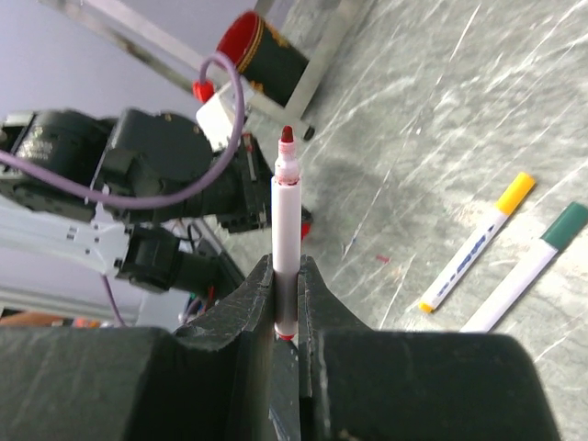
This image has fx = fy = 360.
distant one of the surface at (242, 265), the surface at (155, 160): The surface at (242, 265).
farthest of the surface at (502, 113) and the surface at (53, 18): The surface at (53, 18).
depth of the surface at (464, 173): 12 in.
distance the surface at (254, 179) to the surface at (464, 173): 8 in.
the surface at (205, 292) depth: 22 in.
